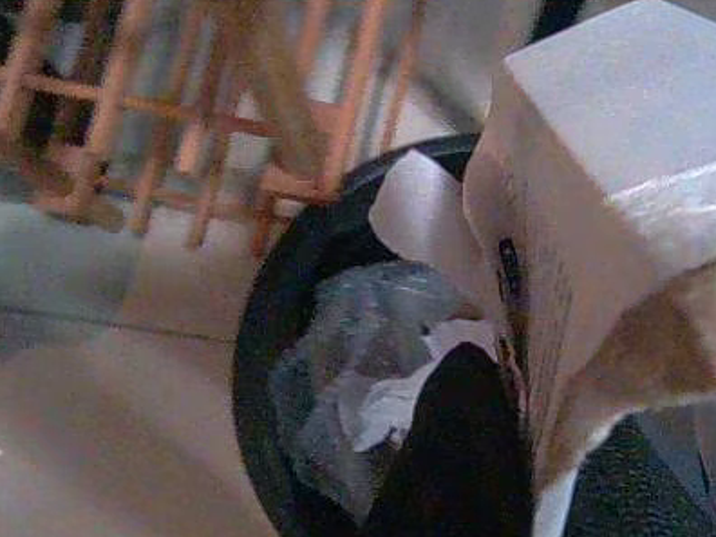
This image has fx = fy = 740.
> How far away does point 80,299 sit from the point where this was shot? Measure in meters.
About 0.624 meters from the camera.
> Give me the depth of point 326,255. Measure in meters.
0.415 meters or so.
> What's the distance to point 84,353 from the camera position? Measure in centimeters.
Somewhere near 61.5 centimeters.
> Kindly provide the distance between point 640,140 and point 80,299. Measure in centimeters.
It comes to 61.4 centimeters.
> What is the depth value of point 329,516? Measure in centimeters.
Somewhere near 40.7 centimeters.
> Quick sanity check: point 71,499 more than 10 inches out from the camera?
Yes.
